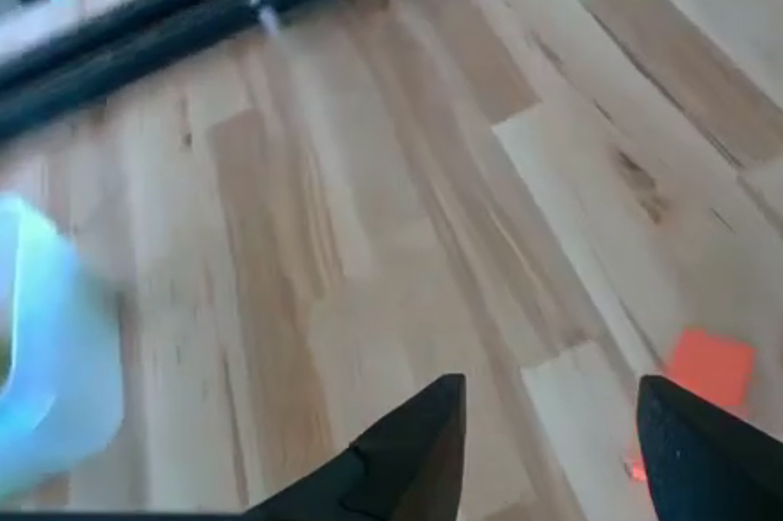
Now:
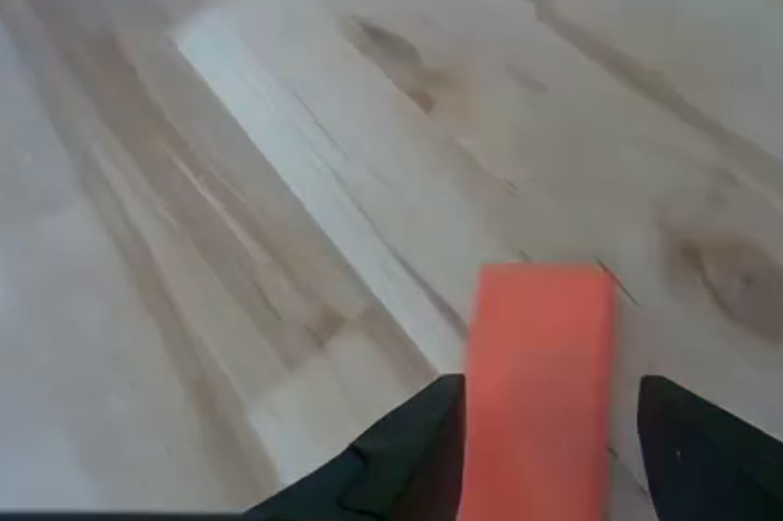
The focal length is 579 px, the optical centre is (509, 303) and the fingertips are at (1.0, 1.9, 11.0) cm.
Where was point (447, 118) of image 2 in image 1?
[668, 230]
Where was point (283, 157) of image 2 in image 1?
[559, 226]
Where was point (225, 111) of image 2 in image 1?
[524, 187]
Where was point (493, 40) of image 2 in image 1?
[705, 188]
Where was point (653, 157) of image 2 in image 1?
out of view
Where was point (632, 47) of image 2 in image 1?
out of view
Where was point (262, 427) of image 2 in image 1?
[530, 384]
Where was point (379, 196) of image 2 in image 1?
[618, 267]
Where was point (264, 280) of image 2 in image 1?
[539, 299]
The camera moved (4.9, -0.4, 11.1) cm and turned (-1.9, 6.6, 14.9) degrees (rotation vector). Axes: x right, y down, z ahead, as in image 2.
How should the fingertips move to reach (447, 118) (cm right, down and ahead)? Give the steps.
Same point in image 1: (668, 230)
Lens distortion: small
Corrected for the turn = (668, 230) rotated by (1.9, -6.6, -14.9) degrees = (574, 183)
Parallax in x = 574 - 447 = 127 px
Pixels from centre = 574 - 509 = 65 px
Depth = (focal length * move right - pixels from centre * move ahead) / parallax = (579 * 4.9 - 65 * 11.1) / 127 = (2837.1 - 721.5) / 127 = 2115.6 / 127 = 16.7 cm
Right of the camera = (x - centre x) * depth / focal length = (447 - 509) * 16.7 / 579 = -1.8 cm
Down from the camera = (y - centre y) * depth / focal length = (118 - 303) * 16.7 / 579 = -5.3 cm
Offset = (right, down, depth) - fingertips = (-1.8, -5.3, 16.7) - (1.0, 1.9, 11.0) = (-2.8, -7.2, 5.7) cm
Between the fingers? no
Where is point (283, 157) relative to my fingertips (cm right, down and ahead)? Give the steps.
Same point in image 1: (559, 226)
Lens distortion: small
Corrected for the turn = (559, 226) rotated by (1.9, -6.6, -14.9) degrees = (469, 205)
Parallax in x = 469 - 283 = 186 px
Pixels from centre = 469 - 509 = -40 px
Depth = (focal length * move right - pixels from centre * move ahead) / parallax = (579 * 4.9 - (-40) * 11.1) / 186 = (2837.1 - (-444)) / 186 = 3281.1 / 186 = 17.6 cm
Right of the camera = (x - centre x) * depth / focal length = (283 - 509) * 17.6 / 579 = -6.9 cm
Down from the camera = (y - centre y) * depth / focal length = (157 - 303) * 17.6 / 579 = -4.4 cm
Offset = (right, down, depth) - fingertips = (-6.9, -4.4, 17.6) - (1.0, 1.9, 11.0) = (-7.9, -6.3, 6.6) cm
Between the fingers? no
